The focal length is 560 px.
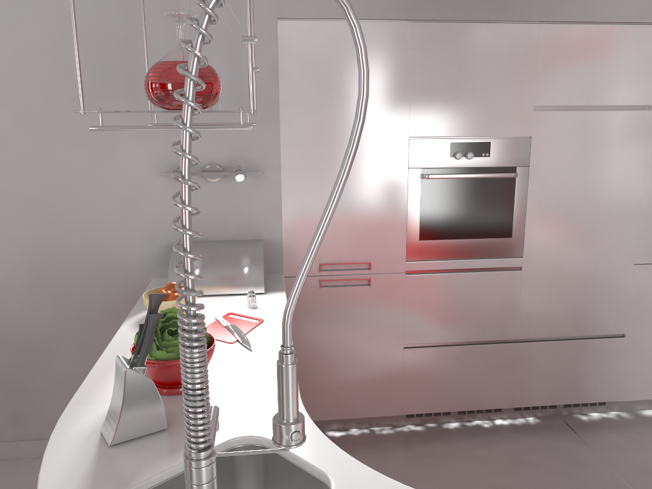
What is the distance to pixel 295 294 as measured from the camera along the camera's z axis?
70cm

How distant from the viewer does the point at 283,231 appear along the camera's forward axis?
8.75 ft

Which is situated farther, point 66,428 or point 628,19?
point 628,19

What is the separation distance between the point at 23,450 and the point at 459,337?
2.22 meters

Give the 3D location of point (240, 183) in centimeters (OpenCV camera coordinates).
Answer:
(-39, -28, 260)

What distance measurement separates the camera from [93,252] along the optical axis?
8.50 feet

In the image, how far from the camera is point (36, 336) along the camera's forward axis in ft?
8.67

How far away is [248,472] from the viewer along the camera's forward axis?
1.34 metres

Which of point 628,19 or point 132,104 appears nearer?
point 132,104

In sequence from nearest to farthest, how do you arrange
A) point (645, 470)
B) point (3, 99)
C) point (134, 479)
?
point (134, 479), point (3, 99), point (645, 470)

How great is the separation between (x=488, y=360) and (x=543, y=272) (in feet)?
1.76

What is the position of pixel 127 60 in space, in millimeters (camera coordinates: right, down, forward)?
(-856, -793, 2429)

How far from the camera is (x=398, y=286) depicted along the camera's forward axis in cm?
279

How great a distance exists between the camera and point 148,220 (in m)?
2.59

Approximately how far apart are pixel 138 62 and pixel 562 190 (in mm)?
2068

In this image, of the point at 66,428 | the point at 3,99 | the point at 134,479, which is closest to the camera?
the point at 134,479

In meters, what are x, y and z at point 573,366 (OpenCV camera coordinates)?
(1.31, 0.65, 3.00)

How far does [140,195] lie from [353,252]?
3.36 ft

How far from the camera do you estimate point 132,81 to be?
2.45 meters

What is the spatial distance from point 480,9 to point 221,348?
1878mm

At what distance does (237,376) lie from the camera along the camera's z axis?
1.63m

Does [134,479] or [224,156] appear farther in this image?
[224,156]

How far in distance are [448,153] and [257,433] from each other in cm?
177
